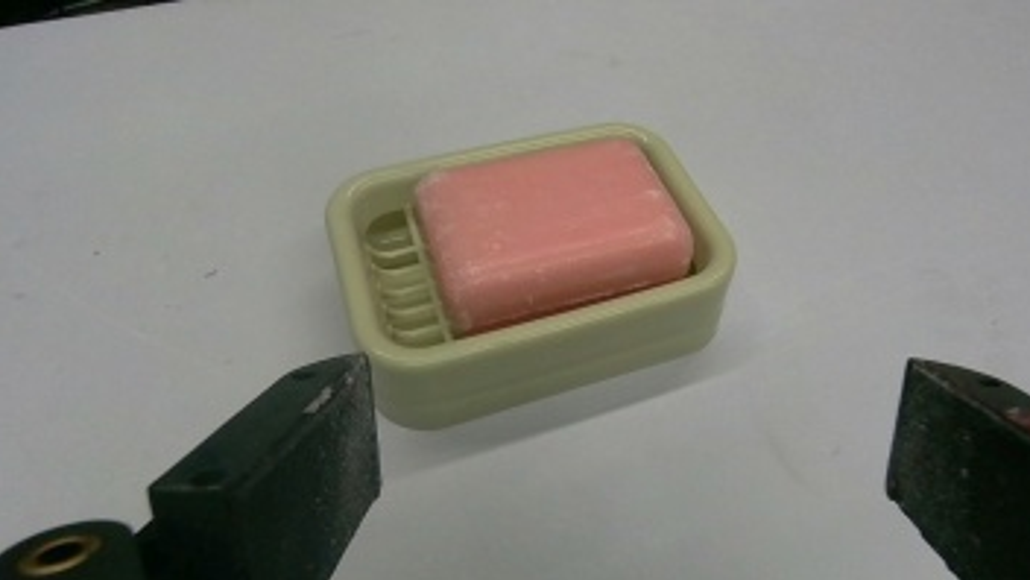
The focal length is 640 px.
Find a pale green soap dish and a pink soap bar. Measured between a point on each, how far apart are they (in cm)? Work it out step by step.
Pale green soap dish: pixel (449, 379), depth ≈ 18.2 cm
Pink soap bar: pixel (554, 227), depth ≈ 18.8 cm
Gap across the image ≈ 5.4 cm
Depth gap = 18.8 - 18.2 = 0.6 cm
Total distance = √(gap across the image² + depth gap²) = √(5.4² + 0.6²) = 5.4 cm
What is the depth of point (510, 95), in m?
0.294
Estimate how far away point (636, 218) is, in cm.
19.2
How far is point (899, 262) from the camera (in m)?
0.250
